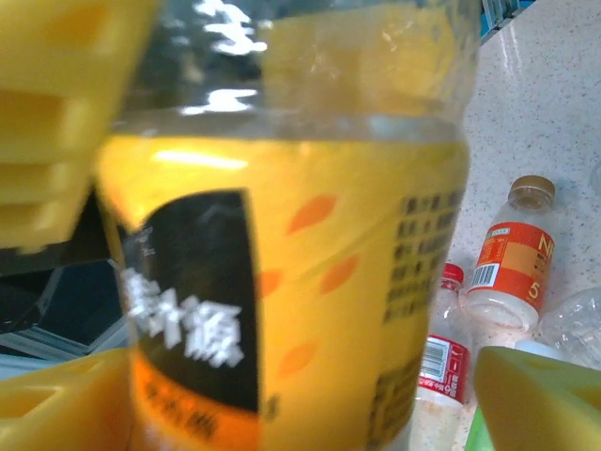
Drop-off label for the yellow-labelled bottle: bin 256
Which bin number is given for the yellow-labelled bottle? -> The yellow-labelled bottle should go in bin 256.
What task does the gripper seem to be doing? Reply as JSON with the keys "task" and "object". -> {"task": "picking up or moving bottles", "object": "plastic bottle with a yellow label"}
Is the red-capped bottle at (443,357) further away from the camera than the point at (582,336)? -> yes
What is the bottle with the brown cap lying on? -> a pale speckled surface
camera to the point at (564,67) distance pls
Use a full sentence. -> The depth of the point at (564,67) is 477 mm.
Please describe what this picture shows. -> A clear bottle with a yellow, black and orange label is seen very close up between yellow gripper parts, with more plastic bottles lying on a pale speckled surface behind it.
Need the farther of the point at (9,289) and the point at (70,47) from the camera. Use a full sentence. -> Measured from the camera, the farther of the point at (9,289) and the point at (70,47) is the point at (9,289).
